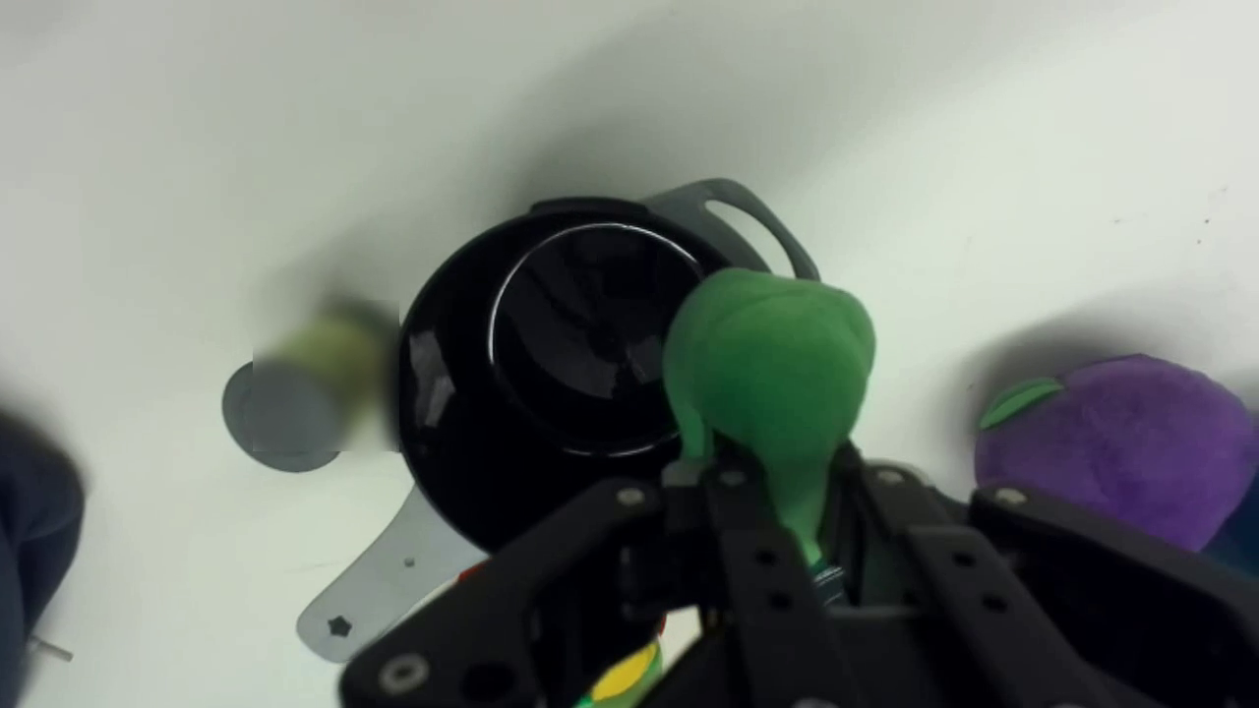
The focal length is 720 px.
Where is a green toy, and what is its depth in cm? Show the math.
Position in the image: (772, 363)
Edges: (666, 394), (848, 436)
Apparent size = √((848 - 666)² + (436 - 394)²) = 187 px
True size ≈ 4.2 cm
Depth = focal length · true size / apparent size = 720 · 4.2 / 187 = 16.2 cm
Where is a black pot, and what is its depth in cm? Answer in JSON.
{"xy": [579, 363], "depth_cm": 28.6}
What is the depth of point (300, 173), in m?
0.276
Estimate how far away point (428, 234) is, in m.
0.281
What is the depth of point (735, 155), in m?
0.260
